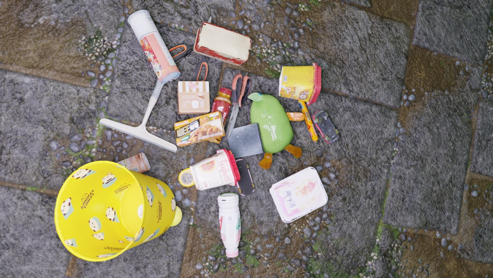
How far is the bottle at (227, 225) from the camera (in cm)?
111.9
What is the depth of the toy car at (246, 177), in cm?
114.7
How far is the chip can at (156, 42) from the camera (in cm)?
106.8
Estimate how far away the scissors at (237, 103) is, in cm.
112.1
